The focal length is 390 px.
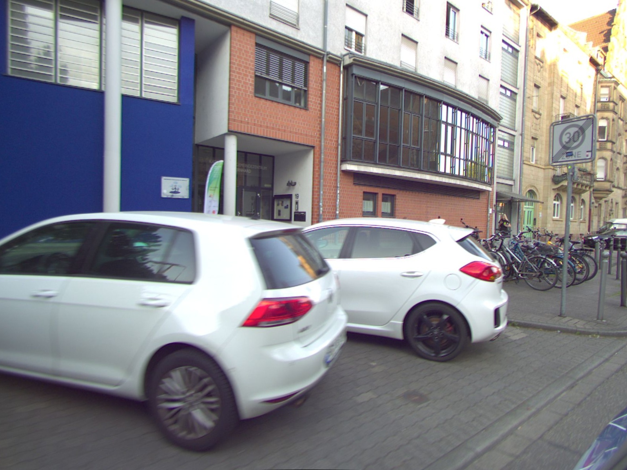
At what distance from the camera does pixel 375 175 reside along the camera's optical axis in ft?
56.1

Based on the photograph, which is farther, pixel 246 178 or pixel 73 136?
pixel 246 178

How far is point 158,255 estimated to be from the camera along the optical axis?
8.78 ft

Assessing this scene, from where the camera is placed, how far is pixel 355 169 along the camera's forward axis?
1613 centimetres

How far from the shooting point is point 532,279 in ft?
27.1

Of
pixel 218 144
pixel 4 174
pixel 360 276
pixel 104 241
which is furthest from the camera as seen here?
pixel 218 144

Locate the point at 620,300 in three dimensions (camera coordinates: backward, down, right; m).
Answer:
(-7.22, 1.17, 5.64)

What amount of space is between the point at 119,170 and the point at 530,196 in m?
23.9

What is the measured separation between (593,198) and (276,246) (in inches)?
1683

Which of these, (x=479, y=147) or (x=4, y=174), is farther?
(x=479, y=147)

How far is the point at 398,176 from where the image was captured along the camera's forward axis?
59.0ft

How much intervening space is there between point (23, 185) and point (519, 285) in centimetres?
1231

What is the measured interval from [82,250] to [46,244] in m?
0.41

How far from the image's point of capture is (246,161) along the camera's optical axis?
19070 millimetres

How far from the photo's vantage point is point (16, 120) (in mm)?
9943

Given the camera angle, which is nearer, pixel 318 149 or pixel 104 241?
pixel 104 241

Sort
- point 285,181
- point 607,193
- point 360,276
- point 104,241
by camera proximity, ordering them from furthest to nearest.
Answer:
point 607,193 > point 285,181 > point 360,276 > point 104,241

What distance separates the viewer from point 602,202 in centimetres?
3835

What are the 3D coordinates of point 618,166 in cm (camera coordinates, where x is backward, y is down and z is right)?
(-4133, -693, 3222)

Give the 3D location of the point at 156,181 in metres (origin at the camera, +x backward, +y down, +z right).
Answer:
(-11.63, -1.55, -4.73)

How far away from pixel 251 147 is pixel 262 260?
44.1 feet

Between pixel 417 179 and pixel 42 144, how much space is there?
15.1 metres

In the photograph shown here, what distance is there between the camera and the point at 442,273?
420 centimetres
